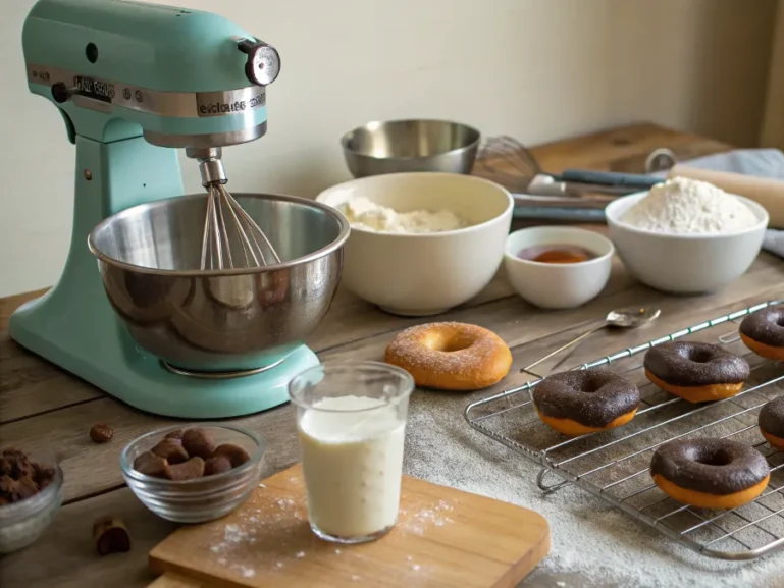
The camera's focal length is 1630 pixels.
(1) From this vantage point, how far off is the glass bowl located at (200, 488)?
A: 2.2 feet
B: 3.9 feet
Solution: B
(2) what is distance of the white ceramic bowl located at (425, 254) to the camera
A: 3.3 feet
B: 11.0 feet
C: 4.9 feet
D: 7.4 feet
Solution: C
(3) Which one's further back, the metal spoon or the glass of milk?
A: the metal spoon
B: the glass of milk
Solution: A
